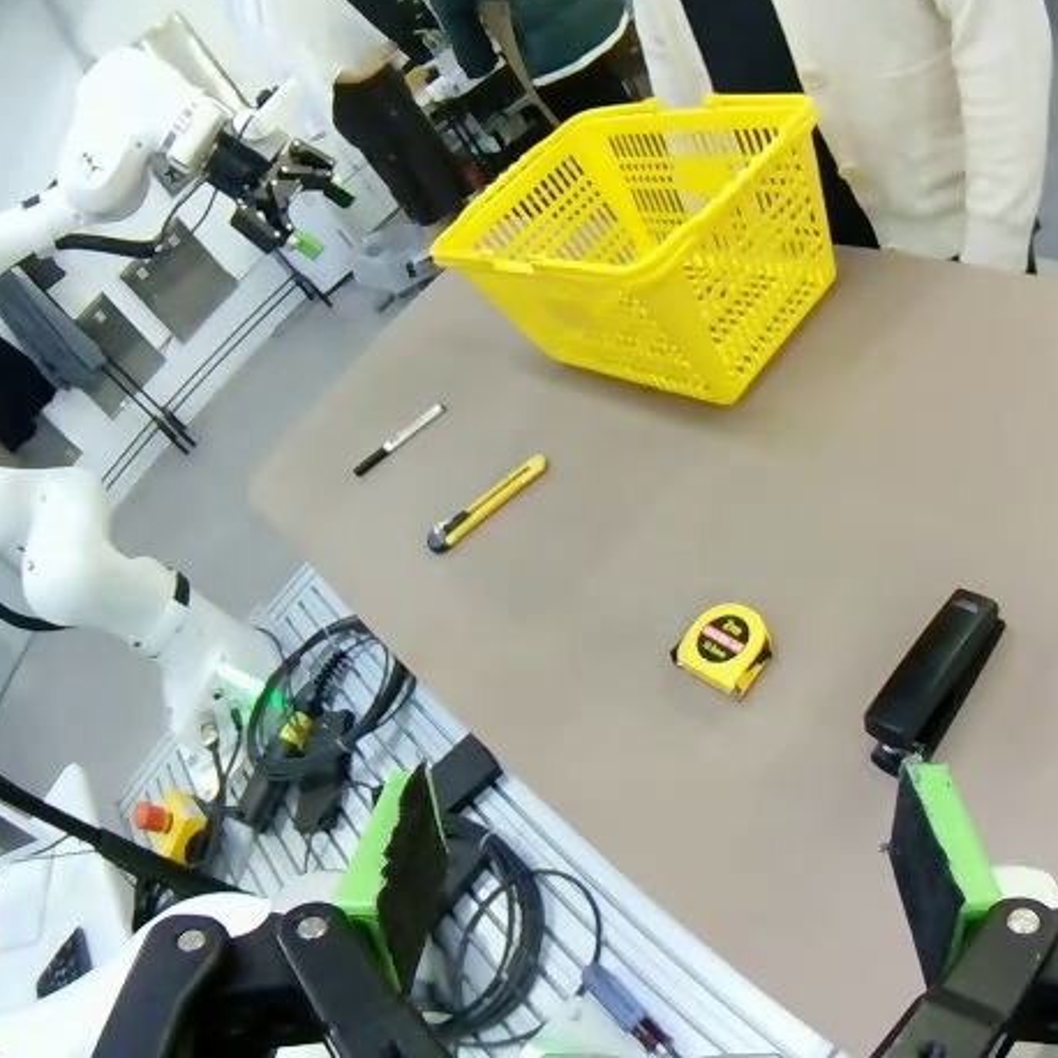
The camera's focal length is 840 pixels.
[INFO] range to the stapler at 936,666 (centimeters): 46.3
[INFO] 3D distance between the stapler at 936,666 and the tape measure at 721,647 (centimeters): 15.8
